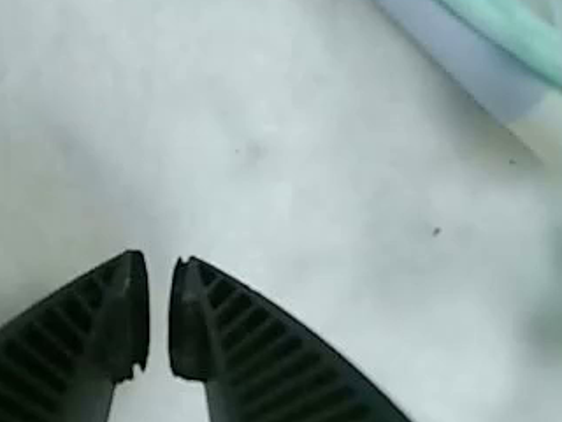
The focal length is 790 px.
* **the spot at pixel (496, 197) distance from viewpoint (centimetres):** 15.4
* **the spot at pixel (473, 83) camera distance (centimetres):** 14.7
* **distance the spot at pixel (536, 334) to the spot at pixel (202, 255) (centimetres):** 6.4
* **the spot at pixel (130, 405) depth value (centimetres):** 14.0
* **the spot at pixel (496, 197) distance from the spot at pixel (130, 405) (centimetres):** 7.7
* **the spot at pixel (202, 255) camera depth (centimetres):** 14.3
